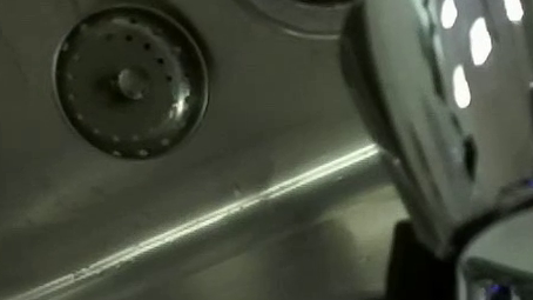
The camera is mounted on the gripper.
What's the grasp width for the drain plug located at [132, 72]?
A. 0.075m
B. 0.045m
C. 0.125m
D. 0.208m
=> A
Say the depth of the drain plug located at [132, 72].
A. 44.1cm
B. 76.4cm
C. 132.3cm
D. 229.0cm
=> A
